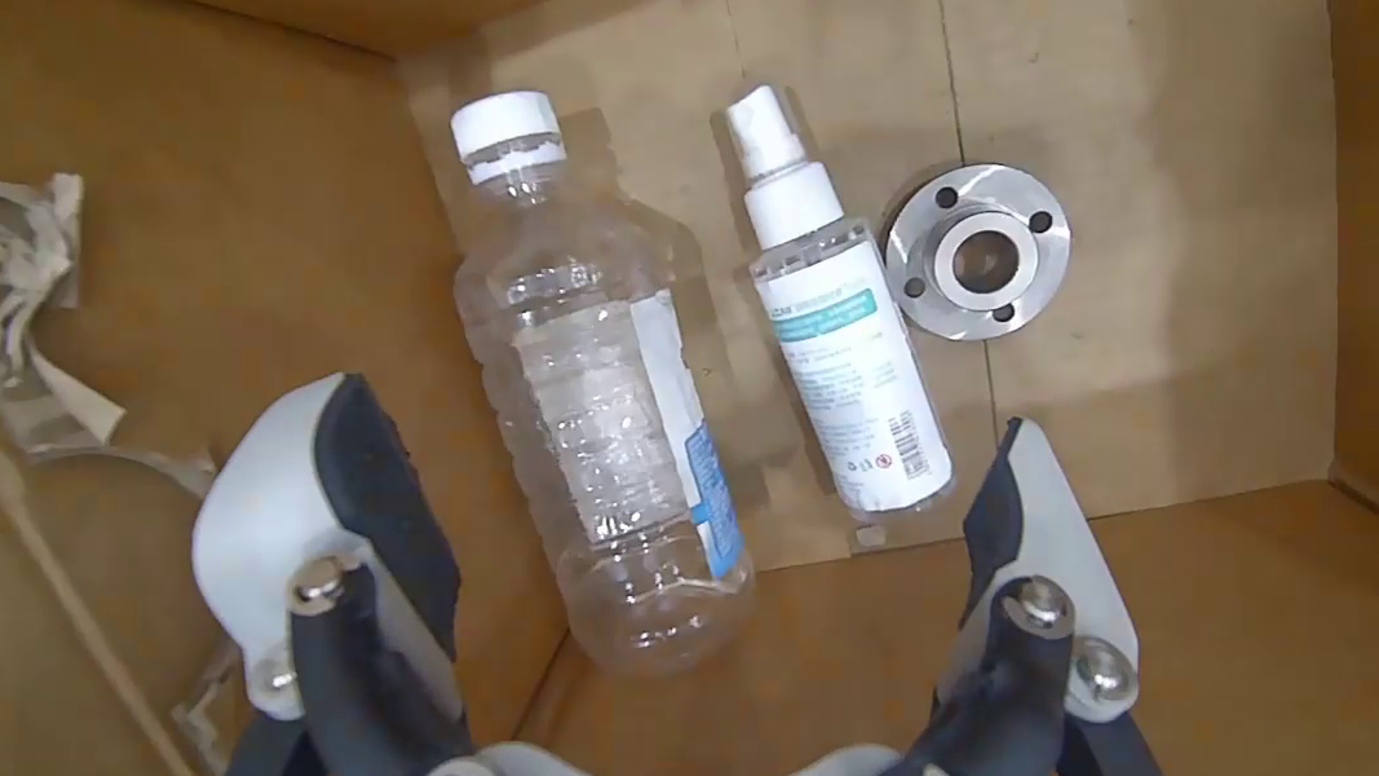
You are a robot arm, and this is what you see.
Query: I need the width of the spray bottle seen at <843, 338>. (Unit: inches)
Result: Close to 1.4 in.
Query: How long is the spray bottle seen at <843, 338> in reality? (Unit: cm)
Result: Best guess, 13.5 cm.
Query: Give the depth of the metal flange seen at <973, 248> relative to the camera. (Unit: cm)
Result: Close to 19.8 cm.
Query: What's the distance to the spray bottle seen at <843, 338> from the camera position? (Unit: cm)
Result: It's roughly 18.2 cm from the lens.
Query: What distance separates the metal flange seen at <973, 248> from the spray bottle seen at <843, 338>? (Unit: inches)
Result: Approximately 2.3 in.
